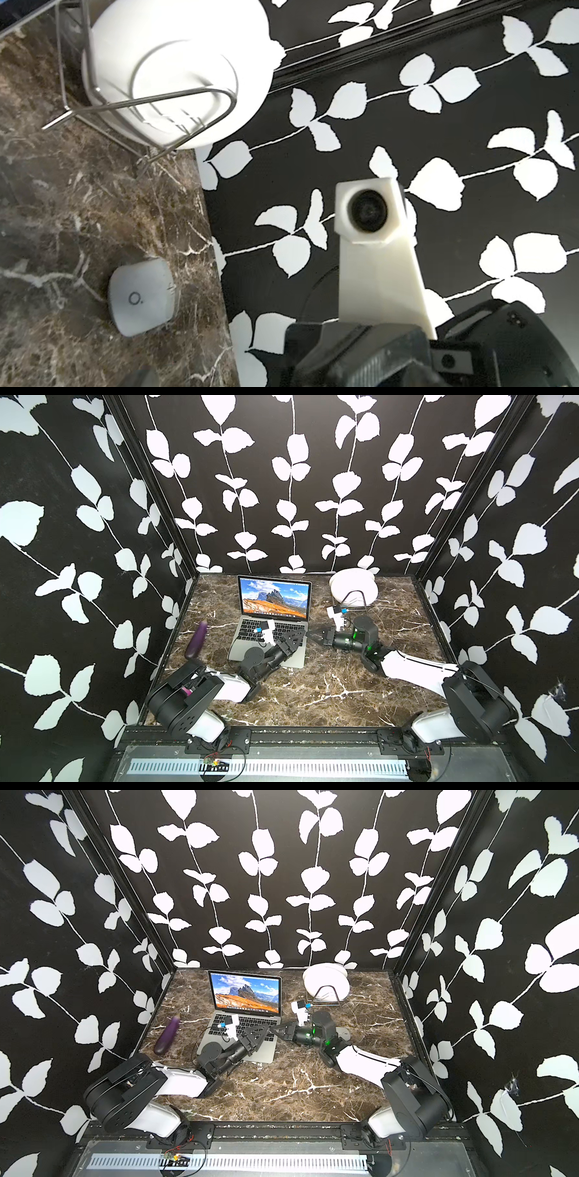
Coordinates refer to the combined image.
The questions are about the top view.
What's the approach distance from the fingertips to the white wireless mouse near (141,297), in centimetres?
Roughly 19.4 centimetres ahead of the tips.

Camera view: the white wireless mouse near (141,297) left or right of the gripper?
Should be left.

